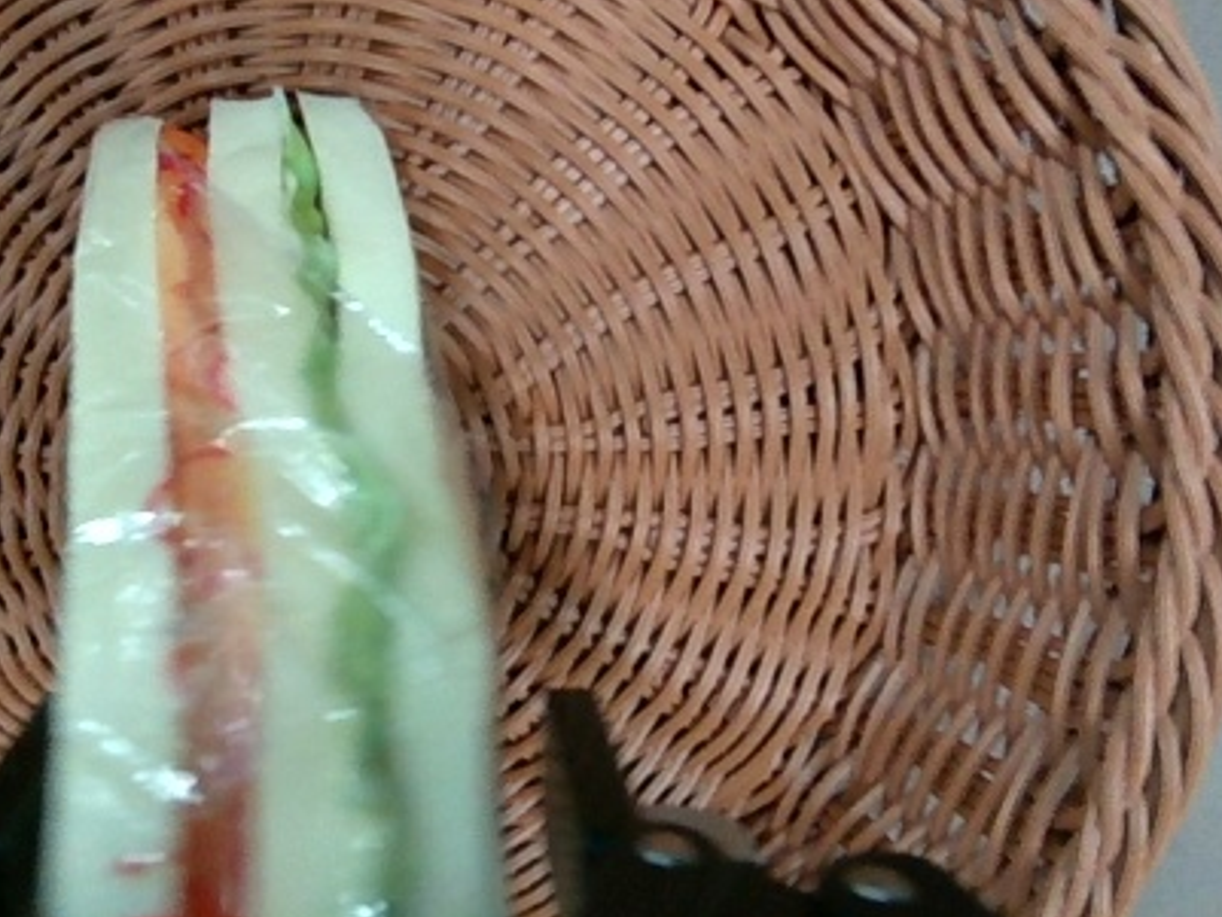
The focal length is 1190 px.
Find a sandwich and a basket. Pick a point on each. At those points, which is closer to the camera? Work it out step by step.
Sandwich: pixel (269, 802), depth ≈ 13.7 cm
Basket: pixel (772, 65), depth ≈ 20.1 cm
Comparison: 13.7 < 20.1
Closer to the camera: sandwich
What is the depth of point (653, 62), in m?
0.203
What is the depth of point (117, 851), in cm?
13.0
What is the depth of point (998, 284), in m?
0.185
